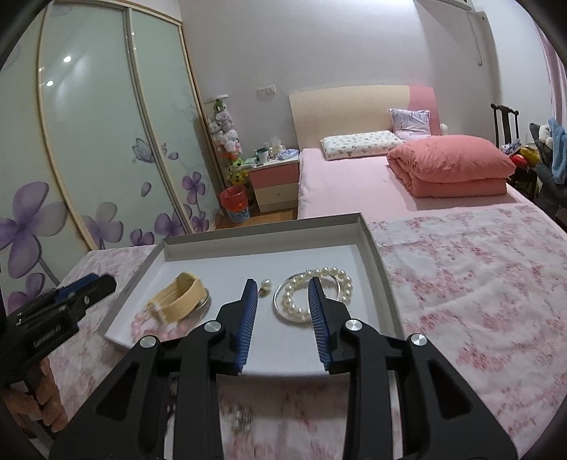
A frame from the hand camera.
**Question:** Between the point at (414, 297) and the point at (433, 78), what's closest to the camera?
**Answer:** The point at (414, 297) is closer to the camera.

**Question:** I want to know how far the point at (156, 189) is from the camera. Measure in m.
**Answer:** About 1.3 m from the camera.

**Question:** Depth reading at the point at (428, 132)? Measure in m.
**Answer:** 1.6 m, roughly.

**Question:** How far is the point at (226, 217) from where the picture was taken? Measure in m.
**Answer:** About 2.2 m.

